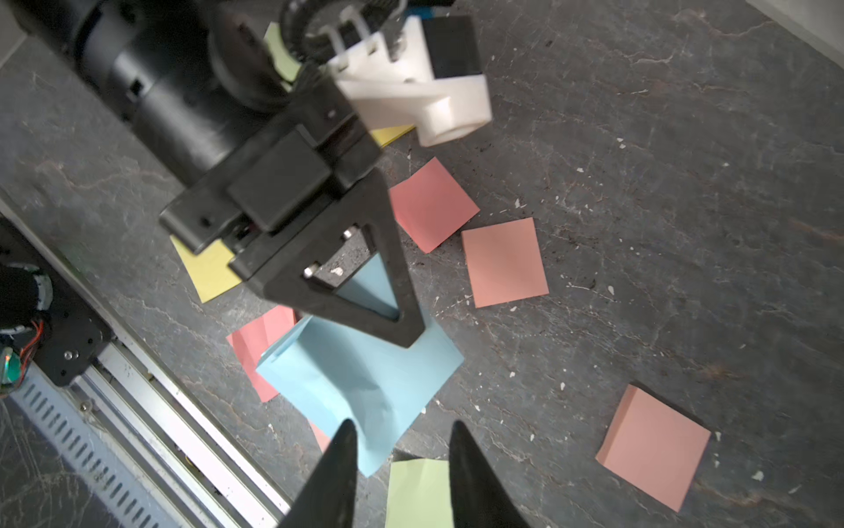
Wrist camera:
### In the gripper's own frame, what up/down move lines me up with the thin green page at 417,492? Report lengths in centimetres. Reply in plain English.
Shift 23.3cm down.

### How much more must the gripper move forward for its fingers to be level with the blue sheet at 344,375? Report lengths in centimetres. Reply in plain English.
Something like 4.4cm.

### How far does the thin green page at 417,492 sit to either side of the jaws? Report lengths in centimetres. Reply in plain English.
About 1.0cm right.

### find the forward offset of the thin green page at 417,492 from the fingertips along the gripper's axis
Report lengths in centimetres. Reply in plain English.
10.7cm.

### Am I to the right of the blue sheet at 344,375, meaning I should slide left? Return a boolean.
true

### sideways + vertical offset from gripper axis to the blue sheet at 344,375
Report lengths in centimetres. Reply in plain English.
It's 3.1cm left and 2.1cm down in the gripper's frame.

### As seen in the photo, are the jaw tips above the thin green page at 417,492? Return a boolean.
True.

